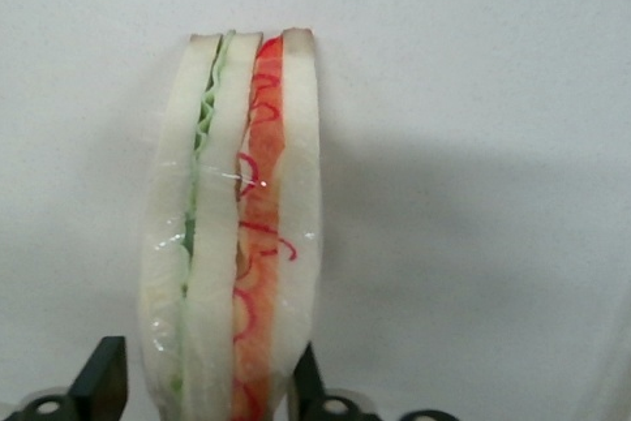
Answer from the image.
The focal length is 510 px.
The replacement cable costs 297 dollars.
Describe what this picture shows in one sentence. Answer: A sandwich with green and orange-red fillings, wrapped in clear plastic, is in front of a plain whitish surface, with black gripper parts at the bottom edge.
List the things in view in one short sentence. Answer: In view are a wrapped sandwich, black gripper parts and a pale surface.
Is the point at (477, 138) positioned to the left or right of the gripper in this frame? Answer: right
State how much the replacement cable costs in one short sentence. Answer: The replacement cable costs 297 dollars.
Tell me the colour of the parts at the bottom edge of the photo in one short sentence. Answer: The parts at the bottom edge are black.
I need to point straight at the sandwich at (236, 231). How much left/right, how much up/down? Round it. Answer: right 1 cm; up 5 cm
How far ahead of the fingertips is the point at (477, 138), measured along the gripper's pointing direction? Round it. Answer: 4 cm
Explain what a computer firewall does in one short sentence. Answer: A firewall monitors network traffic and blocks connections that its rules don't allow.
